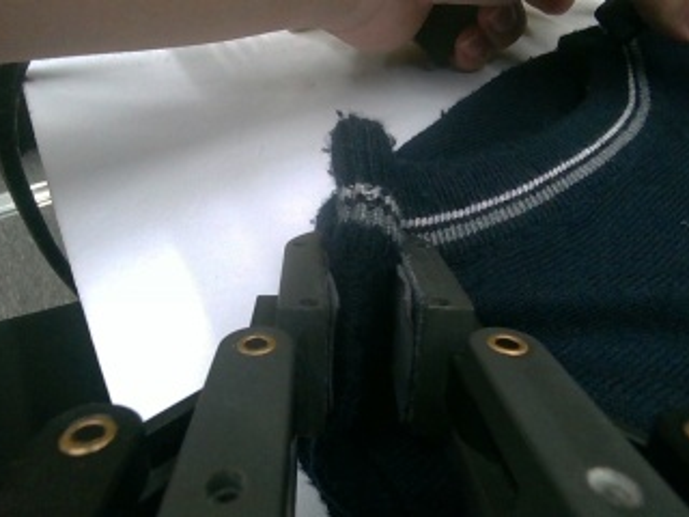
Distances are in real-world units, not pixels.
- pixel 423,201 ↔ pixel 229,263 distance: 2.5 inches.
- Euclidean pixel 491,113–pixel 13,274: 43.9 inches.
- pixel 491,113 observed depth: 7.2 inches.
